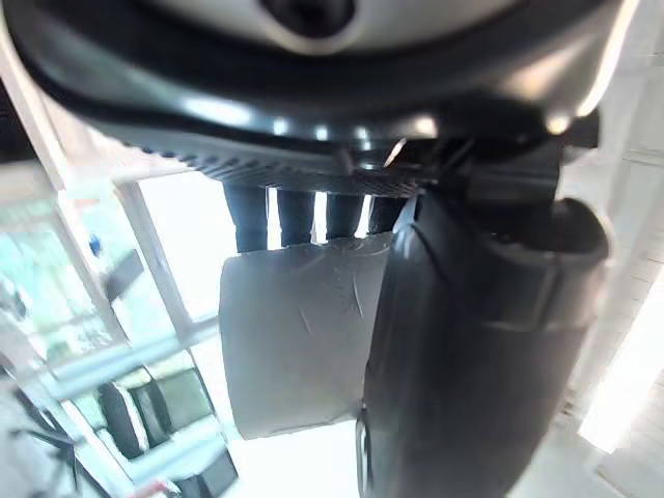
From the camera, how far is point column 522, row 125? 2.0 in.
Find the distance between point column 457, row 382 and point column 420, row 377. 0.3 in.
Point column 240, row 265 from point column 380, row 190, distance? 2.3 in.
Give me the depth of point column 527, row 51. 1.7 in.
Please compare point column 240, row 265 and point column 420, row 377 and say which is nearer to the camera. Point column 420, row 377.
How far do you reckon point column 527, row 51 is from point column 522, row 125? 0.4 in.
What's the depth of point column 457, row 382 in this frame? 2.5 in.
